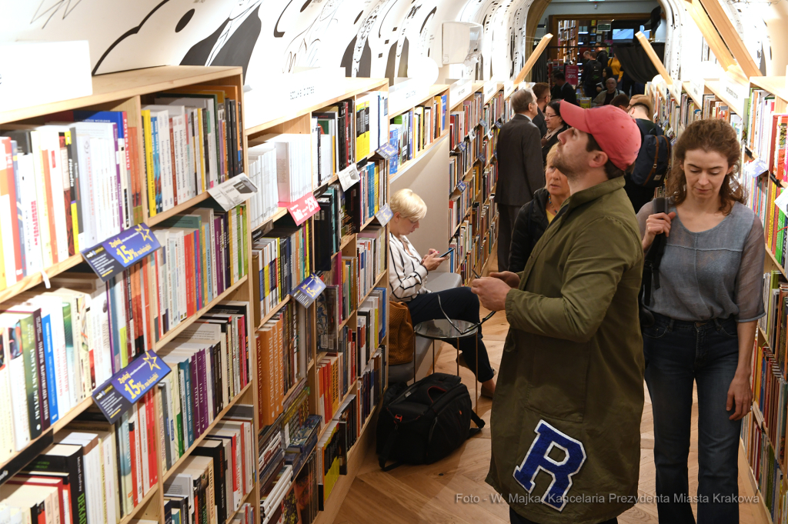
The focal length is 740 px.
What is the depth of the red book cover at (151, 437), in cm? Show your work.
Endpoints: (149, 390), (154, 484)
Physical size ≈ 24.8 cm
Size in pixels = √((154 − 149)² + (484 − 390)²) = 94 px
Distance = focal length × physical size ÷ size in pixels = 740 × 24.8 ÷ 94 = 195.2 cm
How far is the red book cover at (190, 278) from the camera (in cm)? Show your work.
Endpoints: (189, 229), (192, 314)
Physical size ≈ 24.2 cm
Size in pixels = √((192 − 189)² + (314 − 229)²) = 85 px
Distance = focal length × physical size ÷ size in pixels = 740 × 24.2 ÷ 85 = 210.7 cm
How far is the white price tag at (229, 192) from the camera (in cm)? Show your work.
Endpoints: (216, 201), (250, 180)
Physical size ≈ 12.3 cm
Size in pixels = √((250 − 216)² + (201 − 180)²) = 40 px
Distance = focal length × physical size ÷ size in pixels = 740 × 12.3 ÷ 40 = 227.6 cm
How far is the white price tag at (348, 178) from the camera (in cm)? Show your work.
Endpoints: (355, 163), (343, 190)
Physical size ≈ 13.4 cm
Size in pixels = √((355 − 343)² + (190 − 163)²) = 30 px
Distance = focal length × physical size ÷ size in pixels = 740 × 13.4 ÷ 30 = 330.5 cm
